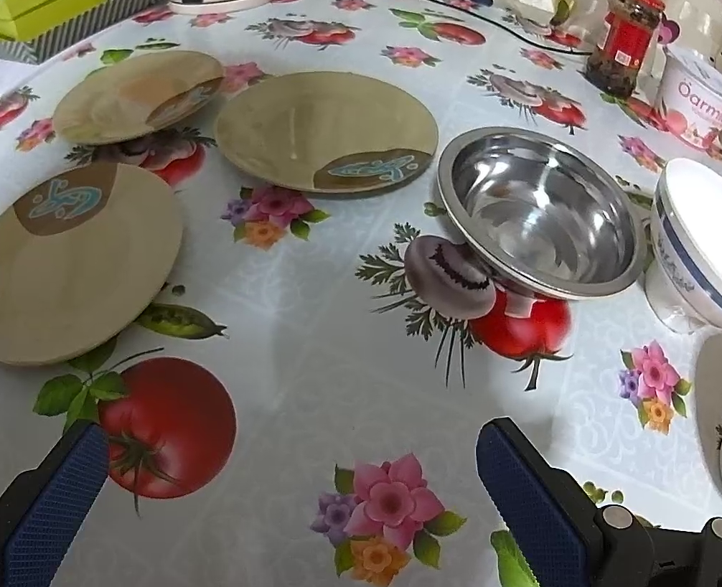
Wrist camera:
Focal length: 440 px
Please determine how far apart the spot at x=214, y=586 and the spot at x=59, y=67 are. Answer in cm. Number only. 50.7
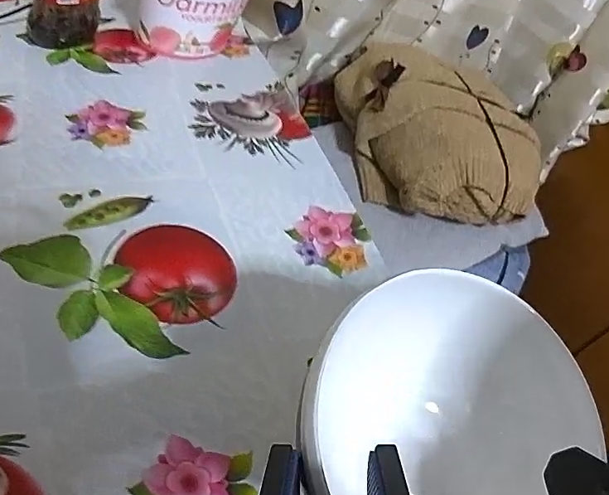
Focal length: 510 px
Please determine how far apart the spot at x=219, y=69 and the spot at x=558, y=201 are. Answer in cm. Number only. 71.1
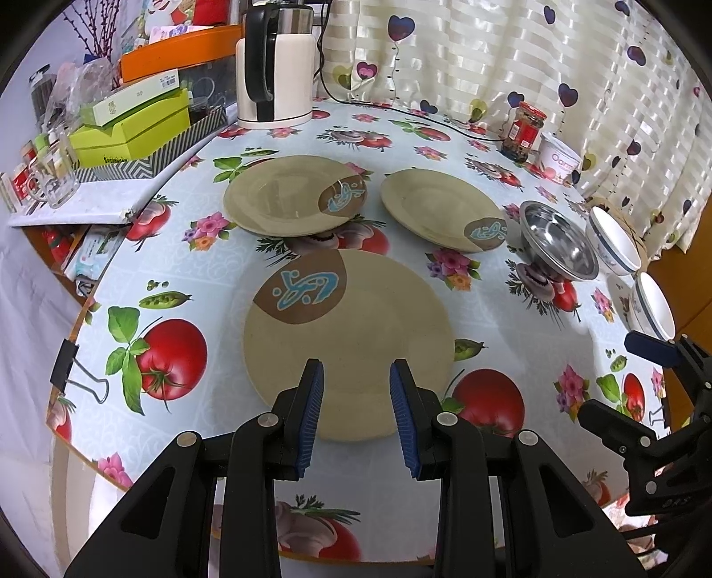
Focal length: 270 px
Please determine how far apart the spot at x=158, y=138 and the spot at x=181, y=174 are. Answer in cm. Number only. 12.0
